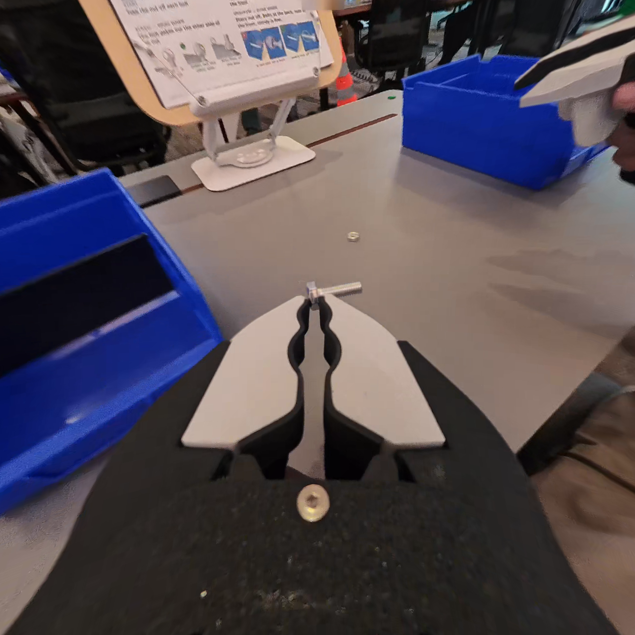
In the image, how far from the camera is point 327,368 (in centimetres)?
24.4

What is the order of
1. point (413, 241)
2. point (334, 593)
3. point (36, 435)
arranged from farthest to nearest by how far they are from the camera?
point (413, 241) → point (36, 435) → point (334, 593)

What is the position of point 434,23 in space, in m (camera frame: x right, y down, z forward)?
(2.119, -5.341, 4.843)

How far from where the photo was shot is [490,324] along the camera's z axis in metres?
0.26

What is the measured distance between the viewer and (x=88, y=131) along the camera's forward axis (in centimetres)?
134.3

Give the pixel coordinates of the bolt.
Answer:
(335, 290)

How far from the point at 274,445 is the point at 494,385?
0.723ft

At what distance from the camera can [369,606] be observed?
0.04 m

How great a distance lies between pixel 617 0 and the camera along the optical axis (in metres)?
3.10

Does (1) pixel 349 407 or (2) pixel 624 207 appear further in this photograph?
(2) pixel 624 207

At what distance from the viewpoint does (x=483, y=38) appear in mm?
2610

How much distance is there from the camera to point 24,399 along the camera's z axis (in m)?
0.25

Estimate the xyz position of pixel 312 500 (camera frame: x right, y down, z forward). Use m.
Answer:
(-0.001, 0.035, 0.052)

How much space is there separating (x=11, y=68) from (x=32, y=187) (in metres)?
0.83

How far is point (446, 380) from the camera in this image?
0.262ft

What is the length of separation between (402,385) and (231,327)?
0.24m

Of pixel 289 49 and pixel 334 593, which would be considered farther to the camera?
pixel 289 49

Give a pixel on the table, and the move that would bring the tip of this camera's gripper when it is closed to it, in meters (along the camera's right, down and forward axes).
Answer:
(446, 275), offset (0.149, -0.039, 0.160)

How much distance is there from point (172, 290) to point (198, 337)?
0.08 m
